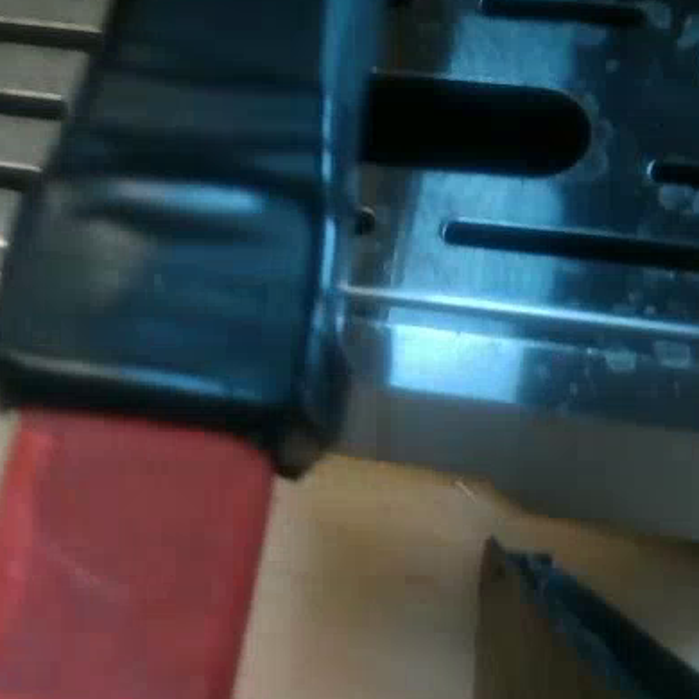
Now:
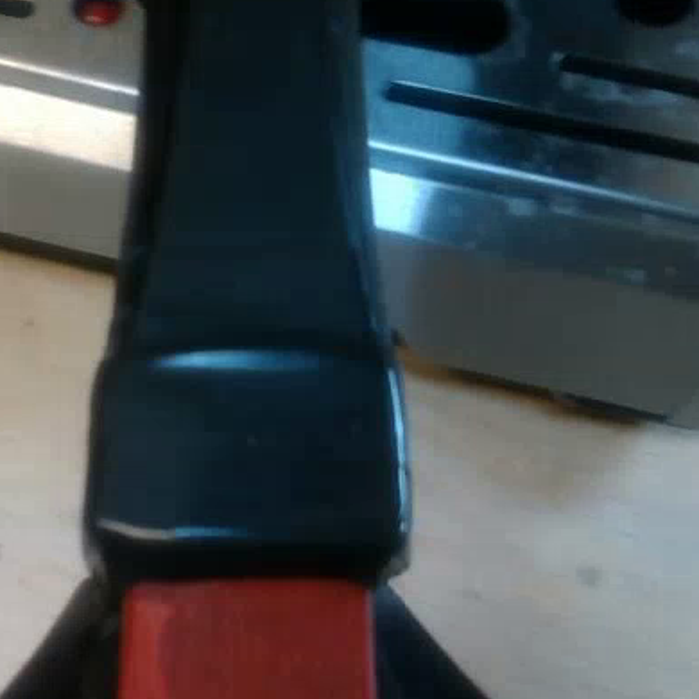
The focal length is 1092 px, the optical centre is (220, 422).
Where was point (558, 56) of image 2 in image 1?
[651, 165]
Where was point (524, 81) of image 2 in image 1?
[613, 202]
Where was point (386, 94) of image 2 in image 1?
[446, 235]
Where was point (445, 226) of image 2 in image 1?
[533, 388]
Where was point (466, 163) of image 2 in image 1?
[553, 313]
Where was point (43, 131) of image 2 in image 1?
hidden
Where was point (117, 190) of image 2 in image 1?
hidden
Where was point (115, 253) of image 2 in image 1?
hidden
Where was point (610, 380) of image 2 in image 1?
out of view
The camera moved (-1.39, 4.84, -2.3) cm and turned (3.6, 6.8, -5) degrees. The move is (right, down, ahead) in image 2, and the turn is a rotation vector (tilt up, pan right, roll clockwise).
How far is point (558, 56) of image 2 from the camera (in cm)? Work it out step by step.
Same point in image 1: (651, 165)
Lens distortion: small
With the camera's turn undone = (651, 165) rotated by (-3.6, -6.8, 5) degrees = (520, 276)
Parallax in y = 276 - 56 = 220 px
Pixels from centre = 276 - 422 = -146 px
Depth = (focal length × move down - pixels from centre × move ahead) / parallax = (1092 × 4.84 - (-146) × (-2.3)) / 220 = (5285.28 - 335.8) / 220 = 4949.48 / 220 = 22.5 cm
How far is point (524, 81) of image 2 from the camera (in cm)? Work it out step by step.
Same point in image 1: (613, 202)
Lens distortion: small
With the camera's turn undone = (613, 202) rotated by (-3.6, -6.8, 5) degrees = (483, 307)
Parallax in y = 307 - 81 = 226 px
Pixels from centre = 307 - 422 = -115 px
Depth = (focal length × move down - pixels from centre × move ahead) / parallax = (1092 × 4.84 - (-115) × (-2.3)) / 226 = (5285.28 - 264.5) / 226 = 5020.78 / 226 = 22.2 cm
